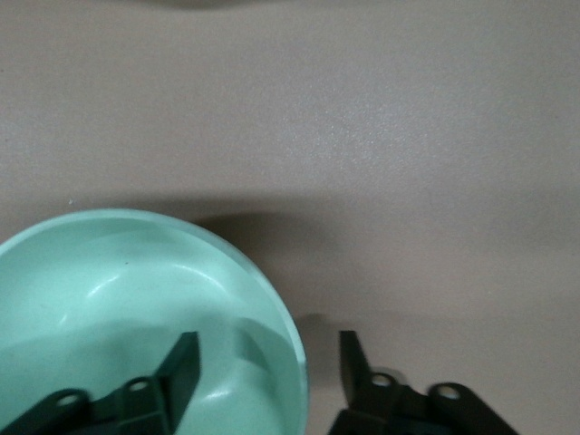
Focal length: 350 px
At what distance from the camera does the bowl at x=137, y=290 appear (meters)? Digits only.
0.163
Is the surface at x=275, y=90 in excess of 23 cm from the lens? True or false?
False
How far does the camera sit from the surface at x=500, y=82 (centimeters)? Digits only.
15.8
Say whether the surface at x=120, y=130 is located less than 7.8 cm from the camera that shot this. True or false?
False
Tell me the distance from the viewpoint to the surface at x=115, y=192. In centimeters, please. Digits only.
16.1
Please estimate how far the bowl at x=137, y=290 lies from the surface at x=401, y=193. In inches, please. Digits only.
5.2
